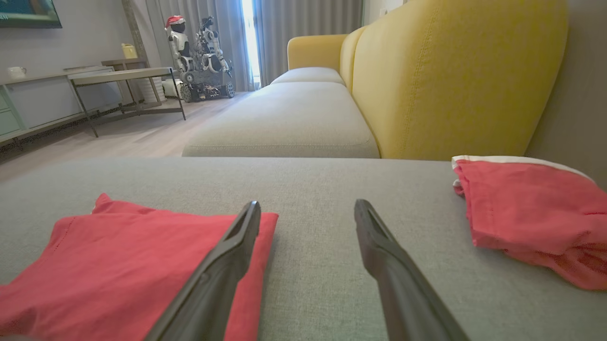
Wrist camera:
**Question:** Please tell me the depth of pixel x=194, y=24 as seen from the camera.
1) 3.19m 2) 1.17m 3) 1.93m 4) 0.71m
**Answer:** 1

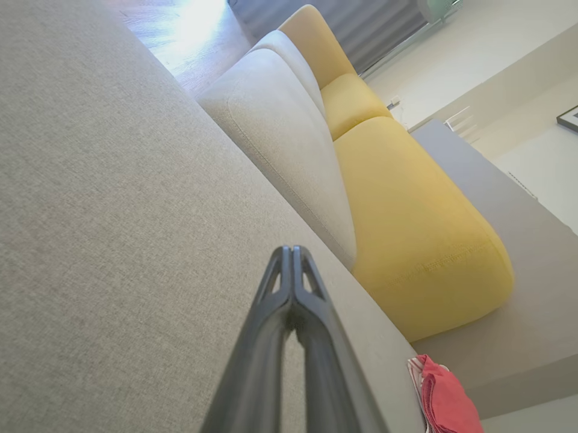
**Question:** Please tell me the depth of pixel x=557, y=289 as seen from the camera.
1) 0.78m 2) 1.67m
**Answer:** 1

